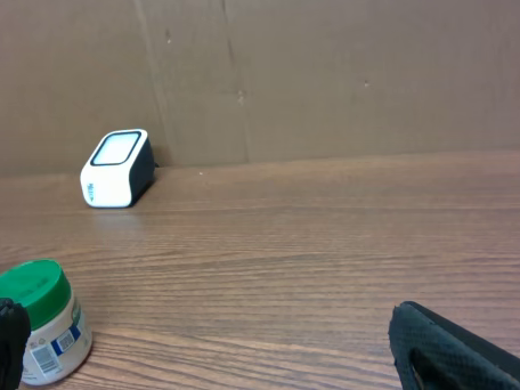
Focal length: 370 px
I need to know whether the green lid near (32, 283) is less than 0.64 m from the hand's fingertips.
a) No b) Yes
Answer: b) Yes
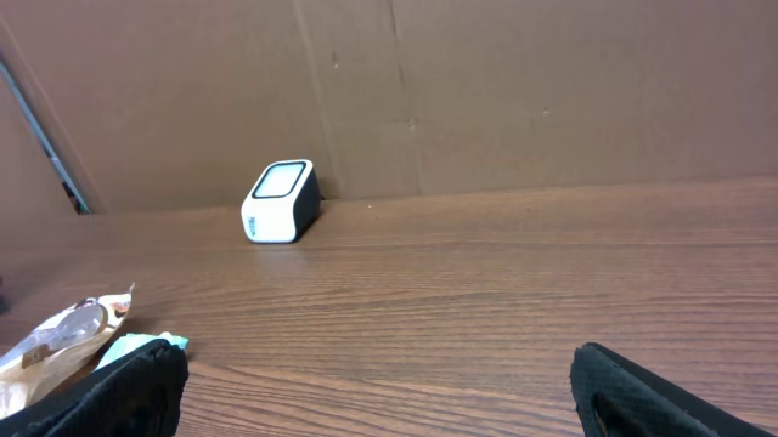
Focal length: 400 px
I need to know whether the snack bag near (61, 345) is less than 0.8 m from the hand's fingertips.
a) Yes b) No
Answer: a) Yes
